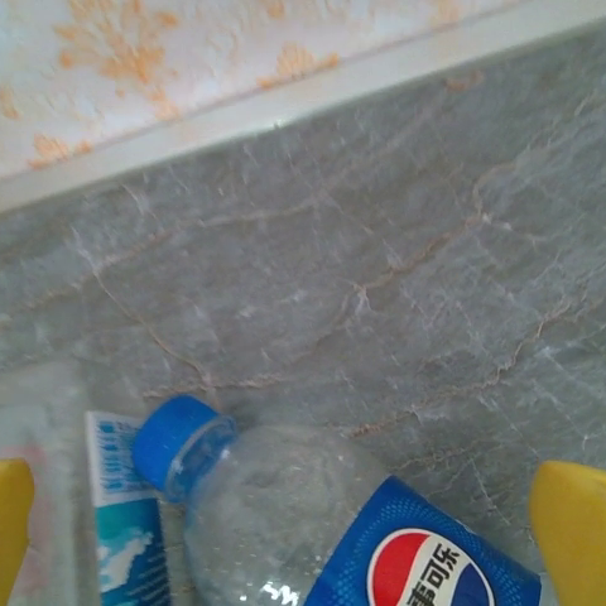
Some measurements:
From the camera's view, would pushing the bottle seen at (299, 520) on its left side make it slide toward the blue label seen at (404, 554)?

Yes

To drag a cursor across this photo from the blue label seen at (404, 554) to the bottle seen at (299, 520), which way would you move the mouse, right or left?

Left

